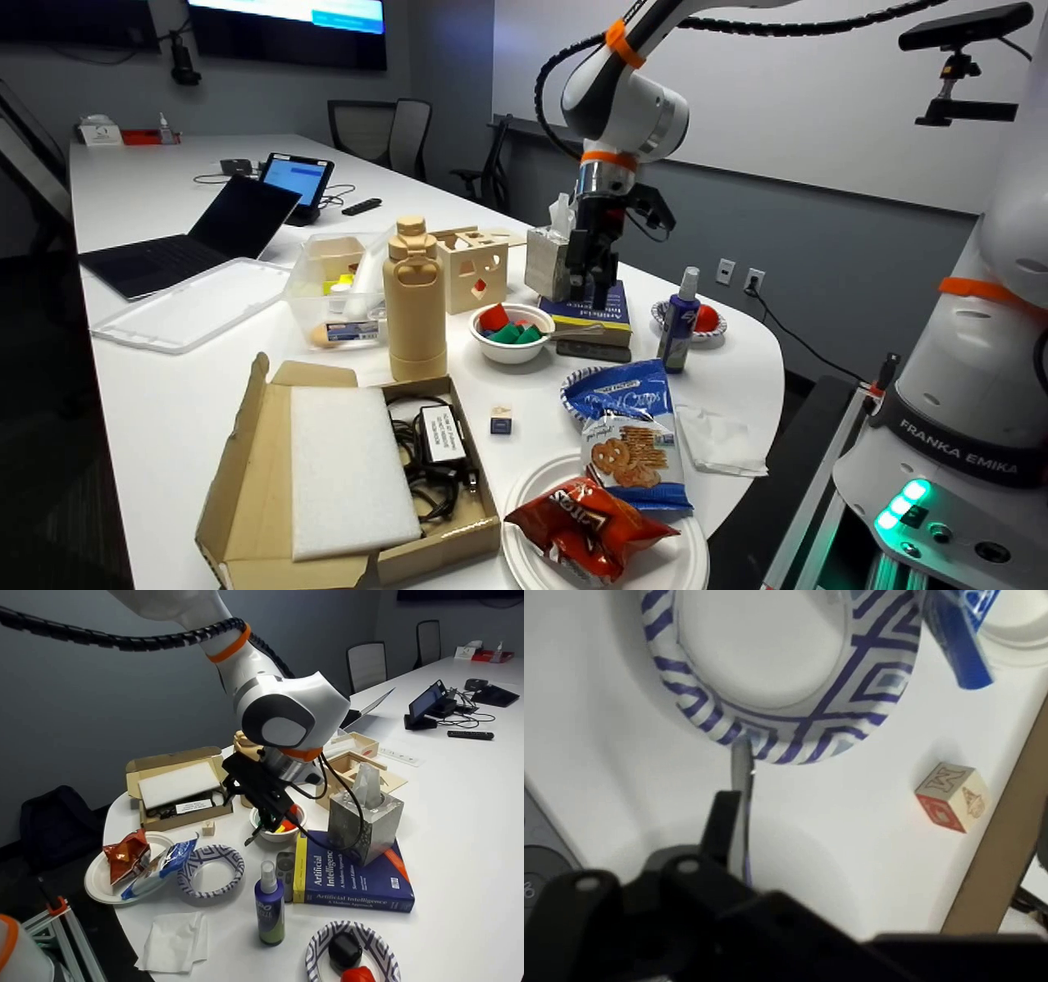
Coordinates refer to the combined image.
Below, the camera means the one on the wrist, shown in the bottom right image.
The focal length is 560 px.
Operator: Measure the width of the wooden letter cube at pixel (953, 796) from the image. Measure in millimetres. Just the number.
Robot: 41
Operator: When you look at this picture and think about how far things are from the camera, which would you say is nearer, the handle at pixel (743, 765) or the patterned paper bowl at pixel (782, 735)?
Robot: handle
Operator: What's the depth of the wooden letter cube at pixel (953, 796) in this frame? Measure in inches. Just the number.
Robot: 13
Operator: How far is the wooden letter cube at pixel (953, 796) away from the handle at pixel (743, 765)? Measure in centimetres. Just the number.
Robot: 19
